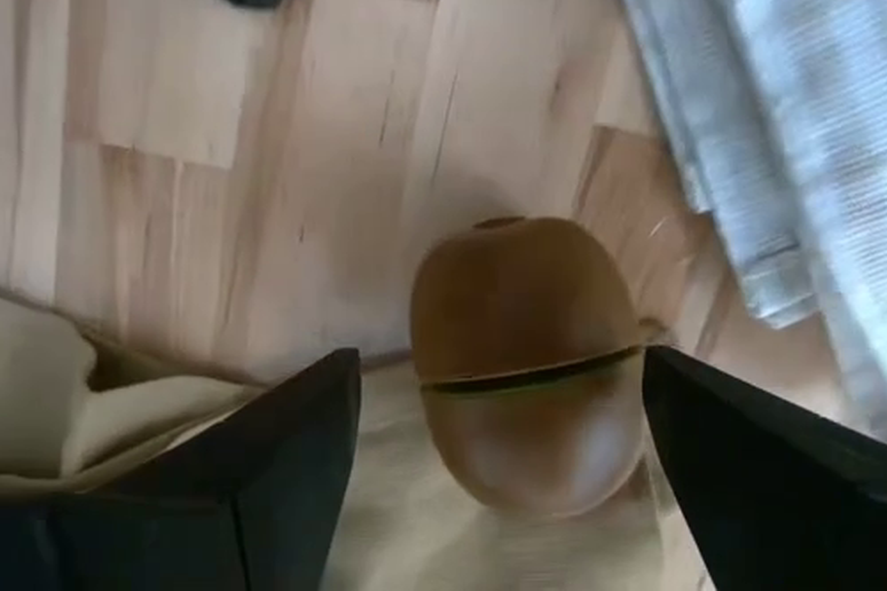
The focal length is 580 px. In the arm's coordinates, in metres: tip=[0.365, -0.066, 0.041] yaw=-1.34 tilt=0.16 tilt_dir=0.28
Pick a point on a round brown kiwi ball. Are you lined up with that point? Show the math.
Round brown kiwi ball: pixel (524, 318)
Where the gripper would land: (508, 359)
Error right in the picture ~ 0.004 m
Error up in the picture ~ 0.007 m
Picture right, in the arm's axes = (cos(yaw), sin(yaw)) = (cos(-1.34), sin(-1.34)) = (0.229, -0.973)
Picture up, in the arm's axes = (-sin(yaw), cos(yaw)) = (0.973, 0.229)
Move = error right * picture right + error up * picture up = 0.004 * (0.229, -0.973) + 0.007 * (0.973, 0.229) = (0.008, -0.002) m
Goal = tip + move = (0.365, -0.066) + (0.008, -0.002) = (0.373, -0.068) m
Distance to move = sqrt(0.008**2 + (-0.002)**2) = 0.008 m
Lined up (within 0.02 m)? 0.008 < 0.02, so yes
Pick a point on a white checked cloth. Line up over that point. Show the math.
White checked cloth: pixel (866, 39)
Where the gripper would land: (508, 359)
Error right in the picture ~ 0.077 m
Error up in the picture ~ 0.064 m
Picture right, in the arm's axes = (cos(yaw), sin(yaw)) = (cos(-1.34), sin(-1.34)) = (0.229, -0.973)
Picture up, in the arm's axes = (-sin(yaw), cos(yaw)) = (0.973, 0.229)
Move = error right * picture right + error up * picture up = 0.077 * (0.229, -0.973) + 0.064 * (0.973, 0.229) = (0.080, -0.060) m
Goal = tip + move = (0.365, -0.066) + (0.080, -0.060) = (0.445, -0.126) m
Distance to move = sqrt(0.080**2 + (-0.060)**2) = 0.100 m
Lined up already (within 0.02 m)? 0.100 >= 0.02, so no
